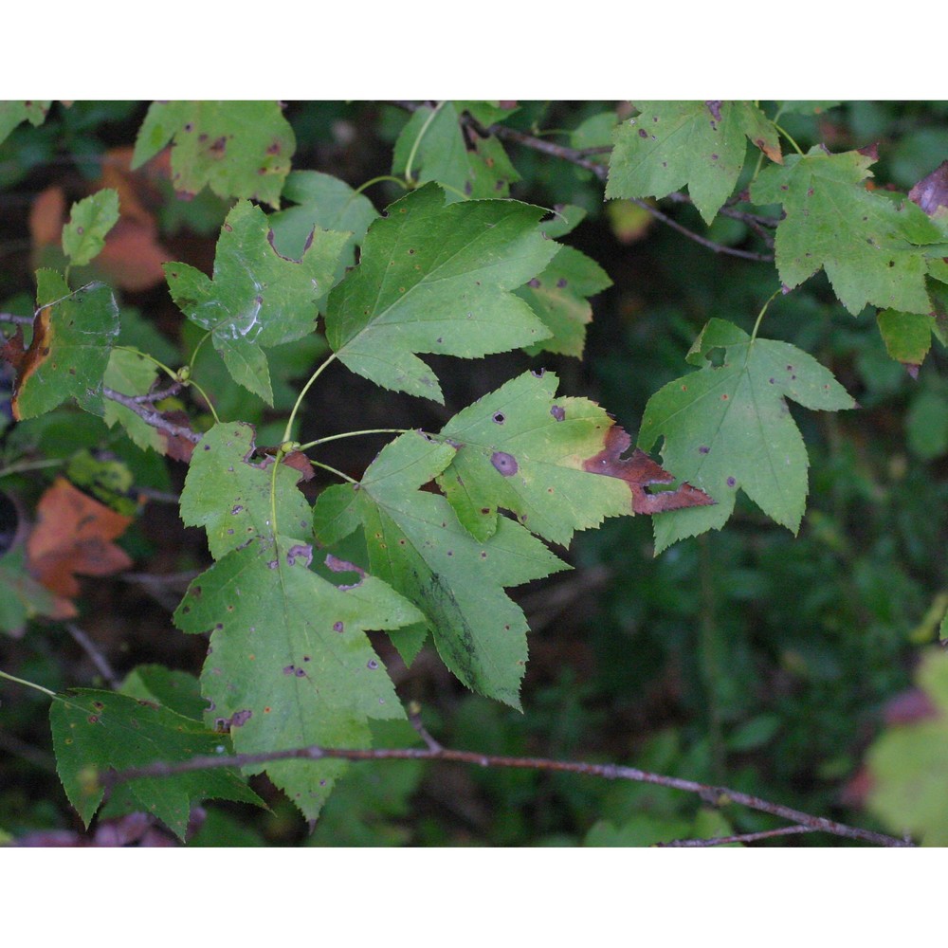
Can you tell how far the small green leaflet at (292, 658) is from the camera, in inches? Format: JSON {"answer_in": 14}
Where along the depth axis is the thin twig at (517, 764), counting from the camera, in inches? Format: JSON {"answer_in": 14}
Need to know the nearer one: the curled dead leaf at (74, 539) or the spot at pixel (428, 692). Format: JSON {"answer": "curled dead leaf at (74, 539)"}
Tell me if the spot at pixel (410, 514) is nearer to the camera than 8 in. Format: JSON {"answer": false}
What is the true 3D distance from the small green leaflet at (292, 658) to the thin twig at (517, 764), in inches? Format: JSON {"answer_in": 3}
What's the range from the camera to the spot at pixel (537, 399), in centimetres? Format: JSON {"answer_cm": 37}
